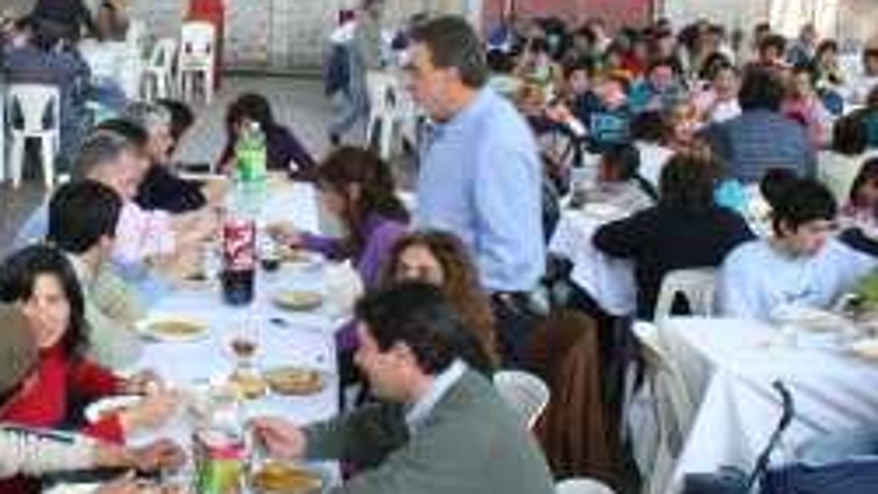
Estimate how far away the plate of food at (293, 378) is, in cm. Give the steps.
Edge pixels: (264, 379), (324, 379)
Actual size ≈ 17.9 cm
Size in the image = 324 - 264 = 60 px
Focal length ≈ 1510 px
Distance from the camera = focal length × actual size / size in the image = 1510 × 17.9 / 60 = 450.5 cm
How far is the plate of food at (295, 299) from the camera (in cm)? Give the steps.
Edge pixels: (272, 300), (324, 300)
Actual size ≈ 19.1 cm
Size in the image = 324 - 272 = 52 px
Distance from the camera = focal length × actual size / size in the image = 1510 × 19.1 / 52 = 554.6 cm
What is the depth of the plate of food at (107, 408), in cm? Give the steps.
Edge pixels: (84, 417), (140, 396)
Actual size ≈ 16.2 cm
Size in the image = √((140 - 84)² + (417 - 396)²) = 60 px
Distance from the camera = focal length × actual size / size in the image = 1510 × 16.2 / 60 = 407.7 cm
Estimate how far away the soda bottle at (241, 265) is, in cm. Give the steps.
Edge pixels: (240, 215), (236, 306)
Actual size ≈ 33.1 cm
Size in the image = √((240 - 236)² + (306 - 215)²) = 91 px
Distance from the camera = focal length × actual size / size in the image = 1510 × 33.1 / 91 = 549.2 cm
